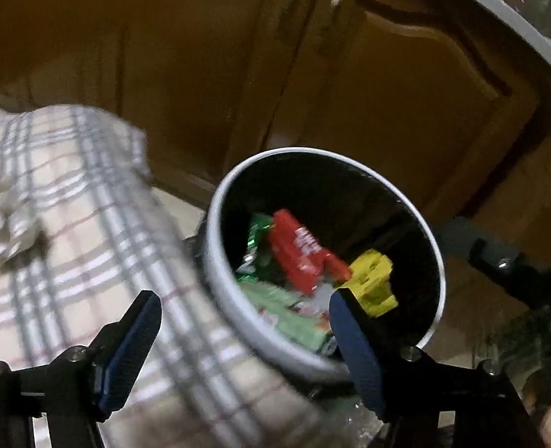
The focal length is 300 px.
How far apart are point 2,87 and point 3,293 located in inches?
46.77

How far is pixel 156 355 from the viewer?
14.8 centimetres

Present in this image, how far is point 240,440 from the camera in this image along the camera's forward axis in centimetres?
13.0

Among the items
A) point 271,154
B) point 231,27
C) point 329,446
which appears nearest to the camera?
point 329,446

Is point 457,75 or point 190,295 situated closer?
point 190,295

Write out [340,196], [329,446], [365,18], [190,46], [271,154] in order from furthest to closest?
1. [190,46]
2. [365,18]
3. [340,196]
4. [271,154]
5. [329,446]

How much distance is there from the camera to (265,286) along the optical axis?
0.804ft

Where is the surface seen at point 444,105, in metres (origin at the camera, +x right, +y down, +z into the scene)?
(0.309, -0.206, 0.453)

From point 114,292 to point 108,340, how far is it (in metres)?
0.093

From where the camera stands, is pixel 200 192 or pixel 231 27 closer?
pixel 231 27

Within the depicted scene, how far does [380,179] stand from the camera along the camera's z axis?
281 mm

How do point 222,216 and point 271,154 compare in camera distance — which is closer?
point 222,216

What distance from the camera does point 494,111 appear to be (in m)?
0.421

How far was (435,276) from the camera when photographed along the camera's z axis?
9.14 inches

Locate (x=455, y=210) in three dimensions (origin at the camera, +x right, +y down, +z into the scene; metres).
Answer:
(0.400, -0.026, 0.587)

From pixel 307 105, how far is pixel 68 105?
413 millimetres

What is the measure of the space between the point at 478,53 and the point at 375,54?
0.189 m

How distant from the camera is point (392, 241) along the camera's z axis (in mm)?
287

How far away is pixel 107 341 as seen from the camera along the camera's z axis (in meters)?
0.077

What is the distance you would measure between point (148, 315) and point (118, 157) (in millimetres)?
191

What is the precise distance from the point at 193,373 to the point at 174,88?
605mm

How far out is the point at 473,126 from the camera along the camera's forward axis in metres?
0.457

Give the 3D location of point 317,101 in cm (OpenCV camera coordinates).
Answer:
(8.1, -22.5, 52.8)
